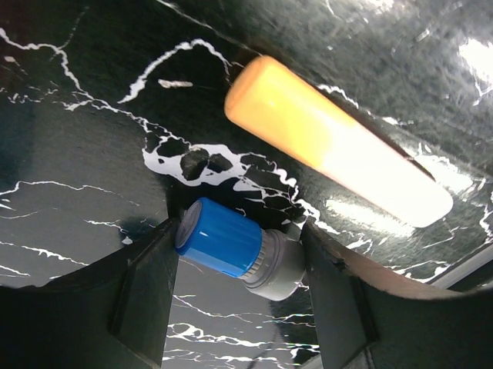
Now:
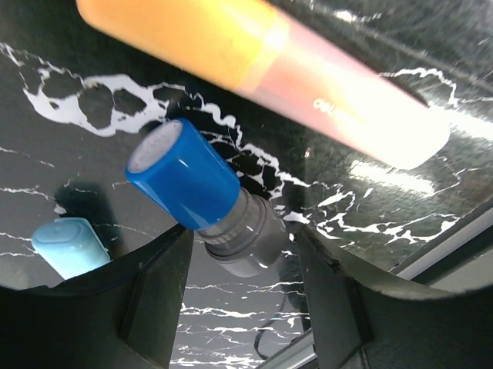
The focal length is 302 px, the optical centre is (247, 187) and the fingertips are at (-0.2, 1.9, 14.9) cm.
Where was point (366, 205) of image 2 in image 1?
[379, 251]
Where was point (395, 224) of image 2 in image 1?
[399, 267]
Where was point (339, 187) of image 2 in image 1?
[361, 235]
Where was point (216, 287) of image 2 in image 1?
[237, 316]
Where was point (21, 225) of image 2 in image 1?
[88, 252]
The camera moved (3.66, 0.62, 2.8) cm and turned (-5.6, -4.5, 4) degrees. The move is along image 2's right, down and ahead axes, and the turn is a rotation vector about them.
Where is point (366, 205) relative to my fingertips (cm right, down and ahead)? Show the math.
Match in image 1: (379, 251)
Lens distortion: small
Corrected for the turn = (379, 251) rotated by (5.6, 4.5, -4) degrees = (409, 212)
Shift in x = 409 - 366 = 43 px
Pixels from centre = 409 - 247 = 162 px
Depth = (focal length * move right - pixels from centre * move ahead) / shift = (302 * 3.66 - 162 * 2.8) / 43 = (1105.32 - 453.6) / 43 = 651.72 / 43 = 15.2 cm
Right of the camera = (x - centre x) * depth / focal length = (366 - 247) * 15.2 / 302 = 6.0 cm
Down from the camera = (y - centre y) * depth / focal length = (205 - 187) * 15.2 / 302 = 0.9 cm
From the fingertips = (right, down, depth) - fingertips = (6.0, 0.9, 15.2) - (-0.2, 1.9, 14.9) = (6.2, -1.0, 0.3) cm
Between the fingers? no
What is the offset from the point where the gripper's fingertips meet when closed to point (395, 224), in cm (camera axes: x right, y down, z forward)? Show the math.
Match in image 1: (399, 267)
Lens distortion: small
Corrected for the turn = (399, 267) rotated by (5.6, 4.5, -4) degrees = (431, 227)
Shift in x = 431 - 395 = 36 px
Pixels from centre = 431 - 247 = 184 px
Depth = (focal length * move right - pixels from centre * move ahead) / shift = (302 * 3.66 - 184 * 2.8) / 36 = (1105.32 - 515.2) / 36 = 590.12 / 36 = 16.4 cm
Right of the camera = (x - centre x) * depth / focal length = (395 - 247) * 16.4 / 302 = 8.0 cm
Down from the camera = (y - centre y) * depth / focal length = (224 - 187) * 16.4 / 302 = 2.0 cm
From the fingertips = (right, down, depth) - fingertips = (8.0, 2.0, 16.4) - (-0.2, 1.9, 14.9) = (8.2, 0.1, 1.5) cm
Between the fingers? no
